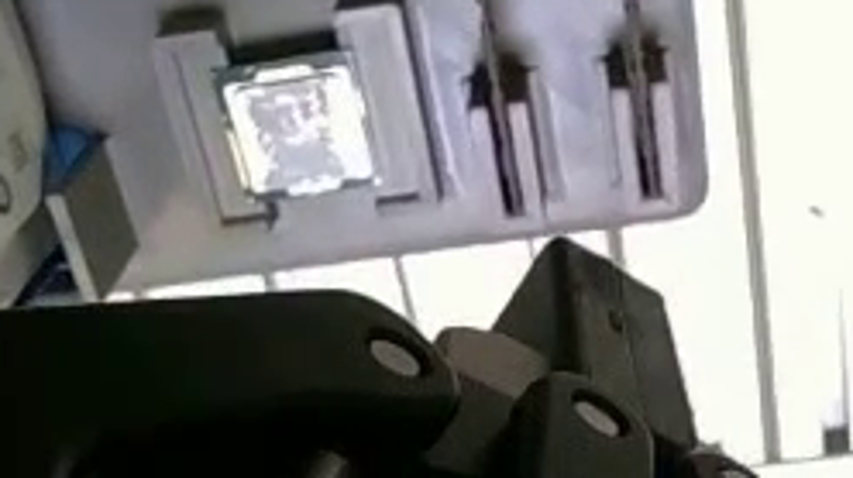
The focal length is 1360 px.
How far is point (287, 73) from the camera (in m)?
0.348
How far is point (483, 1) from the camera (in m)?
0.343
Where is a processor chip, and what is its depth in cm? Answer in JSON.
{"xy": [300, 125], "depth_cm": 35.3}
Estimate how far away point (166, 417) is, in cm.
9.2
